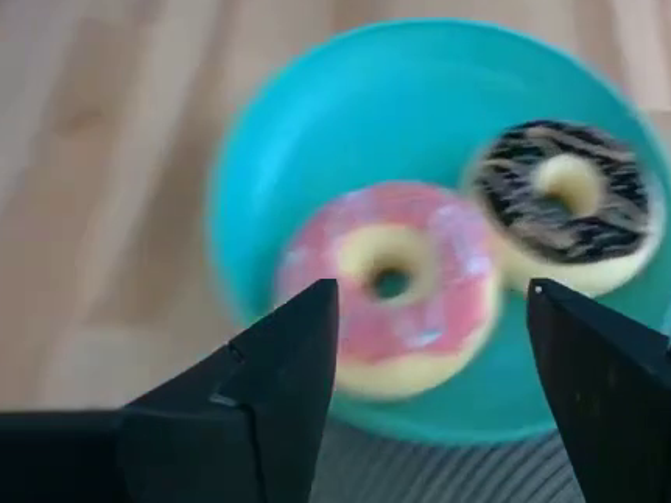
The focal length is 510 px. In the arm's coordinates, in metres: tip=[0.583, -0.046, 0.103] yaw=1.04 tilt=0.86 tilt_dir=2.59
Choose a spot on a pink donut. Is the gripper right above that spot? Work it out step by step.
Pink donut: pixel (397, 301)
Spot straight below the gripper: (423, 372)
Gap right in the image: about -0.009 m
Gap up in the image: about 0.023 m
Image right, in the arm's axes = (cos(yaw), sin(yaw)) = (cos(1.04), sin(1.04)) = (0.506, 0.862)
Image up, in the arm's axes = (-sin(yaw), cos(yaw)) = (-0.862, 0.506)
Move = gap right * image right + gap up * image up = -0.009 * (0.506, 0.862) + 0.023 * (-0.862, 0.506) = (-0.024, 0.004) m
Goal = tip + move = (0.583, -0.046) + (-0.024, 0.004) = (0.559, -0.042) m
Length of the move = sqrt((-0.024)^2 + 0.004^2) = 0.024 m
Lined up (within 0.02 m)? 0.024 >= 0.02, so no
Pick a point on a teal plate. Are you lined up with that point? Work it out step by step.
Teal plate: pixel (274, 176)
Spot straight below the gripper: (423, 372)
Gap right in the image: about -0.063 m
Gap up in the image: about 0.090 m
Image right, in the arm's axes = (cos(yaw), sin(yaw)) = (cos(1.04), sin(1.04)) = (0.506, 0.862)
Image up, in the arm's axes = (-sin(yaw), cos(yaw)) = (-0.862, 0.506)
Move = gap right * image right + gap up * image up = -0.063 * (0.506, 0.862) + 0.090 * (-0.862, 0.506) = (-0.109, -0.009) m
Goal = tip + move = (0.583, -0.046) + (-0.109, -0.009) = (0.474, -0.055) m
Length of the move = sqrt((-0.109)^2 + (-0.009)^2) = 0.109 m
Lined up (within 0.02 m)? 0.109 >= 0.02, so no
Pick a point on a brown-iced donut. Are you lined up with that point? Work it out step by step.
Brown-iced donut: pixel (570, 209)
Spot straight below the gripper: (423, 372)
Gap right in the image: about 0.063 m
Gap up in the image: about 0.067 m
Image right, in the arm's axes = (cos(yaw), sin(yaw)) = (cos(1.04), sin(1.04)) = (0.506, 0.862)
Image up, in the arm's axes = (-sin(yaw), cos(yaw)) = (-0.862, 0.506)
Move = gap right * image right + gap up * image up = 0.063 * (0.506, 0.862) + 0.067 * (-0.862, 0.506) = (-0.026, 0.088) m
Goal = tip + move = (0.583, -0.046) + (-0.026, 0.088) = (0.557, 0.042) m
Length of the move = sqrt((-0.026)^2 + 0.088^2) = 0.092 m
Lined up (within 0.02 m)? 0.092 >= 0.02, so no
